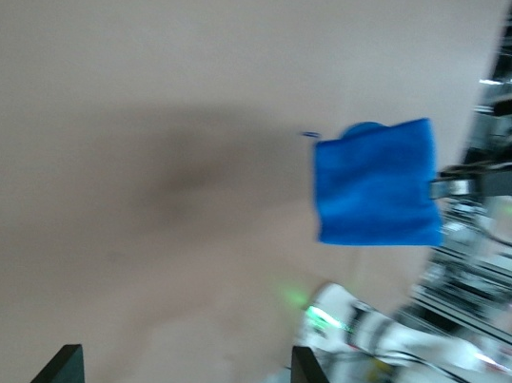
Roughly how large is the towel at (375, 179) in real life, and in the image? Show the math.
Physical size ≈ 15.4 cm
Opposite edges: (372, 123), (380, 245)
Size in pixels = √((380 − 372)² + (245 − 123)²) = 122 px
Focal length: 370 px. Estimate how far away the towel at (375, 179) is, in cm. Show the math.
Depth = focal length × physical size ÷ size in pixels = 370 × 15.4 ÷ 122 = 46.7 cm
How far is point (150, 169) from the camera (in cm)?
63.1
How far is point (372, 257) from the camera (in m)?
1.223
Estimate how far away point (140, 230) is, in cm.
65.8
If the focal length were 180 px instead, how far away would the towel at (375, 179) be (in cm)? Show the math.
Depth = focal length × physical size ÷ size in pixels = 180 × 15.4 ÷ 122 = 22.7 cm
